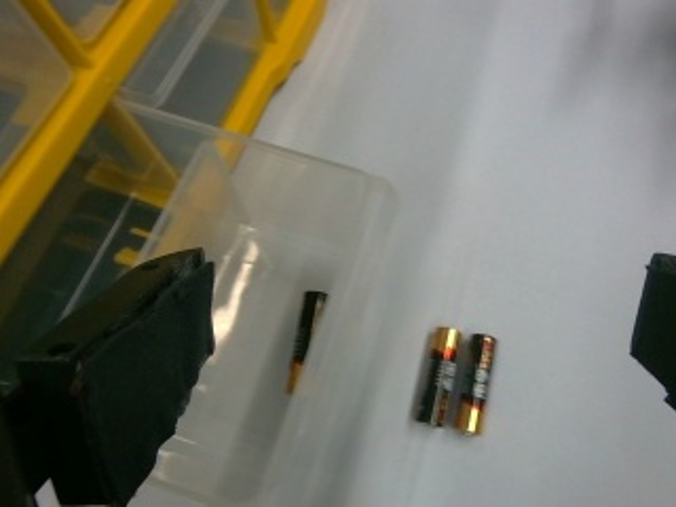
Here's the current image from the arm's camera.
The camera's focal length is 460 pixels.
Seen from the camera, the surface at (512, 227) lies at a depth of 0.26 meters.
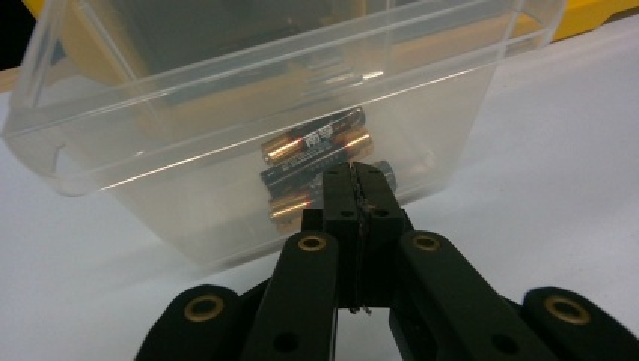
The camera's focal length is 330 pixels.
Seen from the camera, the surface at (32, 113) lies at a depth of 0.06 meters.
